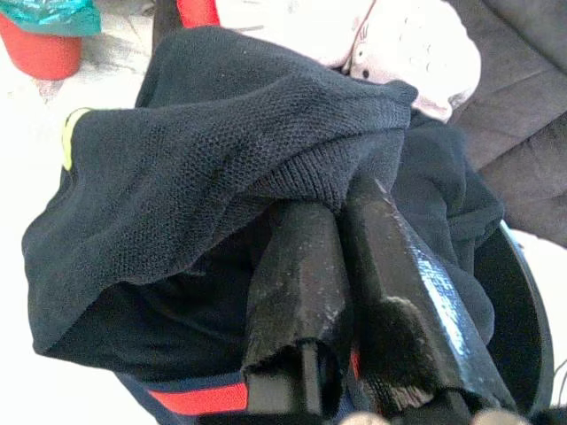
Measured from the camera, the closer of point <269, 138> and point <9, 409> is point <269, 138>.
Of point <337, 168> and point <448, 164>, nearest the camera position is point <337, 168>.
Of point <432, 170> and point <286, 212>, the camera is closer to point <286, 212>.
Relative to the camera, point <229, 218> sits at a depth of 8 cm.
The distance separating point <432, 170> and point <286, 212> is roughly 19 cm.
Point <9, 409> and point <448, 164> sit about 82 cm from each other.
